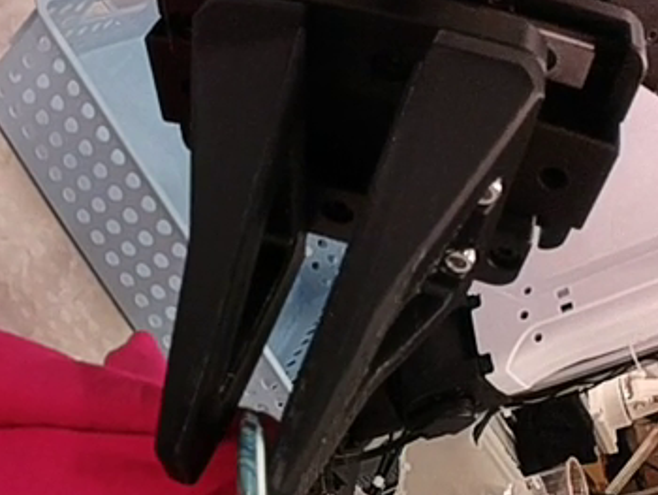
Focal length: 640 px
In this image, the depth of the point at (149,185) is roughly 32.8cm.
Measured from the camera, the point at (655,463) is 343.7cm away.
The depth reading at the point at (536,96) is 10.1cm.
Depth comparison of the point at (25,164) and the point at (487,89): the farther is the point at (25,164).
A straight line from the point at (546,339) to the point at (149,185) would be 26.3cm long.
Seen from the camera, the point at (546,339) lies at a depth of 41.0cm.
